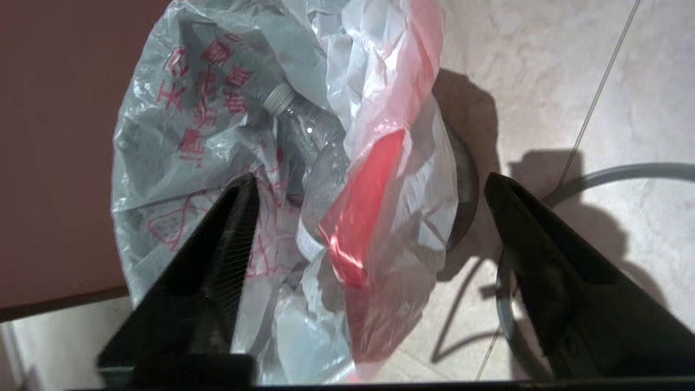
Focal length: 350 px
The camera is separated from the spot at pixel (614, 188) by 13.5 inches.
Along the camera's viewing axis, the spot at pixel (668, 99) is 13.2 inches out.
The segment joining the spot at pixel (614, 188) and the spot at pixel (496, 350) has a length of 8.3 inches.
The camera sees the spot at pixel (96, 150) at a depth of 21.8 inches.
